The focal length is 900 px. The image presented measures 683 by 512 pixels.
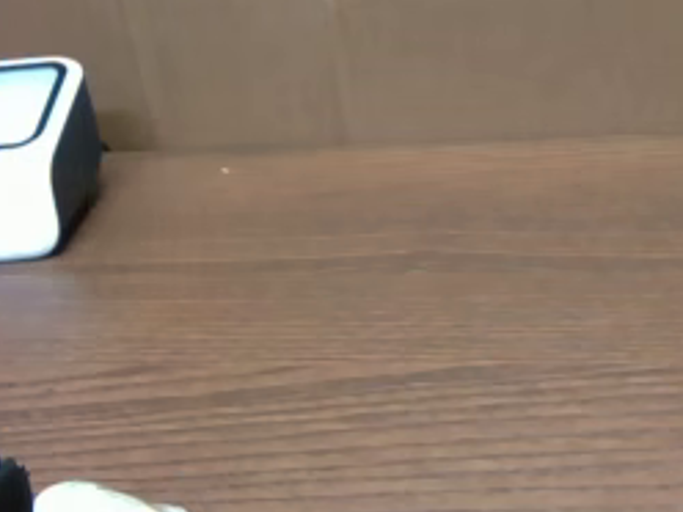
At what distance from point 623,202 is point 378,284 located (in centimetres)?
15.8

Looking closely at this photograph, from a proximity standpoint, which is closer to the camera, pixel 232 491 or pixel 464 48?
pixel 232 491

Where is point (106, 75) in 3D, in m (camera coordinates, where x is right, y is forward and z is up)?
(-0.167, 0.672, 0.132)

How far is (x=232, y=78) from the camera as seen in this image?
2.127 feet

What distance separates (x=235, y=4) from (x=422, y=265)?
0.820ft

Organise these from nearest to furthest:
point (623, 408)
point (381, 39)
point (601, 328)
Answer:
1. point (623, 408)
2. point (601, 328)
3. point (381, 39)

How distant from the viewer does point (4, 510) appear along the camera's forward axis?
0.328 feet

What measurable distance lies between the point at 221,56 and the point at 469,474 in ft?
1.282

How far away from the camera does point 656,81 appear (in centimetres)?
57.3

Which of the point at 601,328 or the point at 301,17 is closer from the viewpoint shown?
the point at 601,328

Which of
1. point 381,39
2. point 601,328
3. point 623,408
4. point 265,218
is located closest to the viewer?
point 623,408

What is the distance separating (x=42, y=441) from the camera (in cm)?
41.8

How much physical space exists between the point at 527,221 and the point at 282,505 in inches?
9.12

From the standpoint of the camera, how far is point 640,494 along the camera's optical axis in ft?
1.074

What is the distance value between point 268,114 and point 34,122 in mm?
161

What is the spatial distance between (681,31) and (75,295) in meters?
0.403

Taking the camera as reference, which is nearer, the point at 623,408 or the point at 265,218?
the point at 623,408

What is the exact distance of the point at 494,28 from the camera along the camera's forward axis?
58.3cm

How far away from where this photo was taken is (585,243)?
0.481 m

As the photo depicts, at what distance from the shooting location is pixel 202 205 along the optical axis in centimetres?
59.6

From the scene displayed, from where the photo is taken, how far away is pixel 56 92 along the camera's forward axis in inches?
22.97

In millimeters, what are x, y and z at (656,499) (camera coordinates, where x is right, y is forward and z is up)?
(116, 323, -90)

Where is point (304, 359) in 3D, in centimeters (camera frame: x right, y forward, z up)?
(-1.5, 43.5, -4.8)
